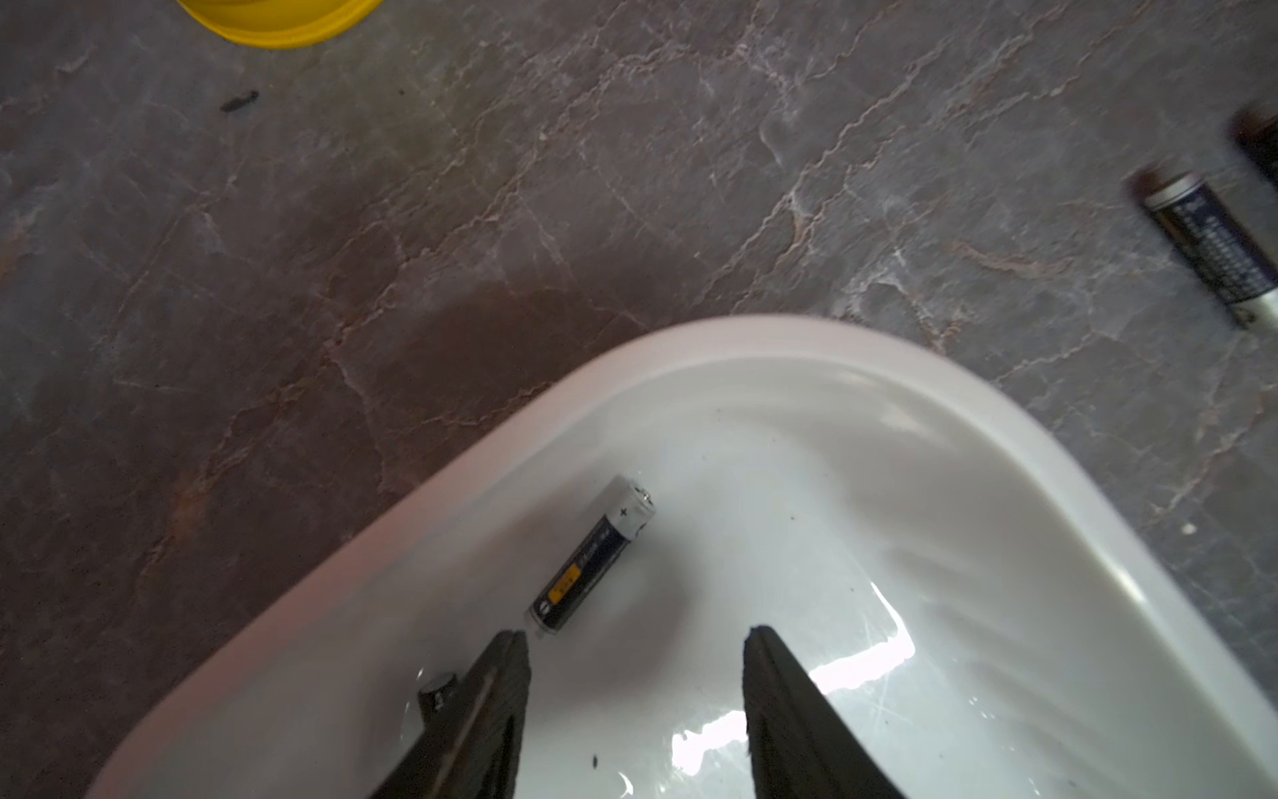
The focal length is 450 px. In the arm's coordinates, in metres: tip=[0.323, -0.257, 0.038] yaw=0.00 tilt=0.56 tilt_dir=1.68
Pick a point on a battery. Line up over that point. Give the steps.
Battery: pixel (619, 525)
Where the gripper would land: (641, 607)
Offset right in the picture: about -0.005 m
Offset up in the picture: about 0.021 m
Picture right, in the arm's axes = (cos(yaw), sin(yaw)) = (cos(0.00), sin(0.00)) = (1.000, 0.000)
Picture up, in the arm's axes = (-sin(yaw), cos(yaw)) = (0.000, 1.000)
Move = offset right * picture right + offset up * picture up = -0.005 * (1.000, 0.000) + 0.021 * (0.000, 1.000) = (-0.005, 0.021) m
Goal = tip + move = (0.323, -0.257) + (-0.005, 0.021) = (0.318, -0.236) m
Distance to move = sqrt((-0.005)^2 + 0.021^2) = 0.022 m
Lined up already (within 0.02 m)? 0.022 >= 0.02, so no
